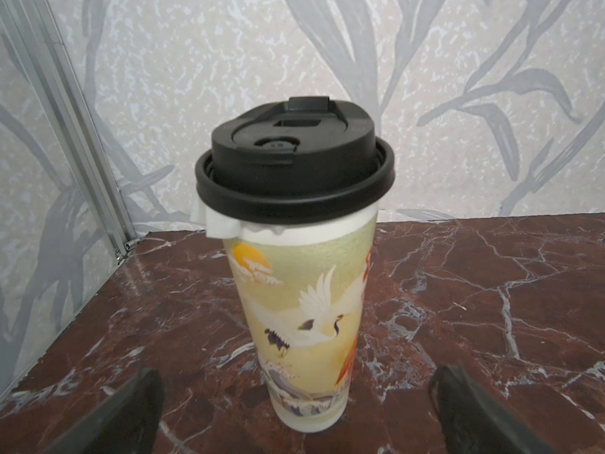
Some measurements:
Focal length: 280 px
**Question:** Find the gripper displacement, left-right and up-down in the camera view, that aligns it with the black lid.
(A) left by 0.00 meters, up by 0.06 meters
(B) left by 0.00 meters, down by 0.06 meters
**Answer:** A

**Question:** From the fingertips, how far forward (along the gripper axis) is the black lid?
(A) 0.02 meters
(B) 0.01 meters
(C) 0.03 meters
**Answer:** C

